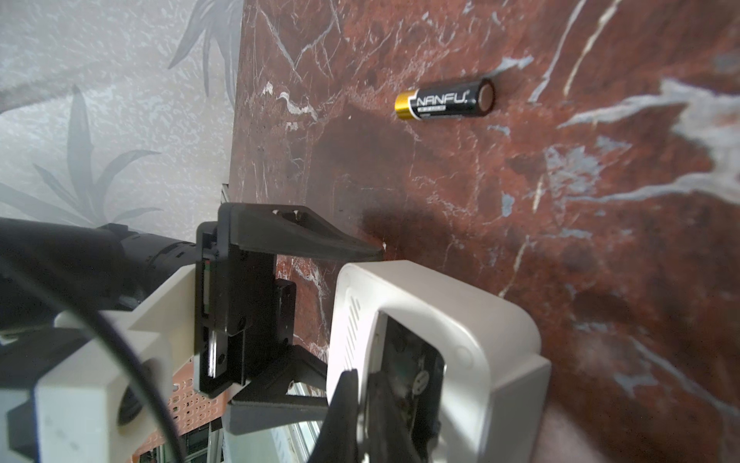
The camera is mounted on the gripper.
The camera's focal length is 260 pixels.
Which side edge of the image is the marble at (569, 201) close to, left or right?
right
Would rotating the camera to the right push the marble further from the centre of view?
no
